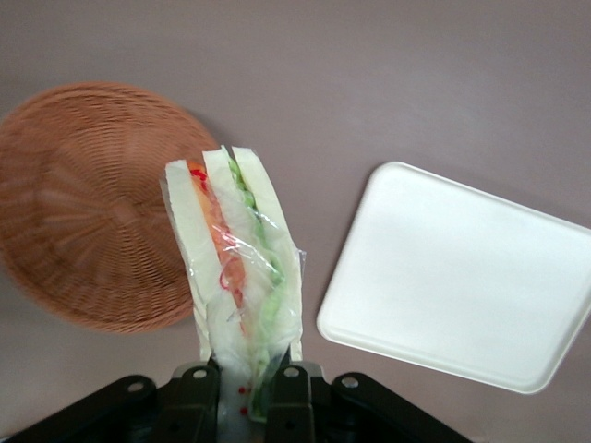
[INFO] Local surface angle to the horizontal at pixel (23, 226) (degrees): 56
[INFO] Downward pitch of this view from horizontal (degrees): 77
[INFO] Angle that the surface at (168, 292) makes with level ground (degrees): 50
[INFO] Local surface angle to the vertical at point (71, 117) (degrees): 32
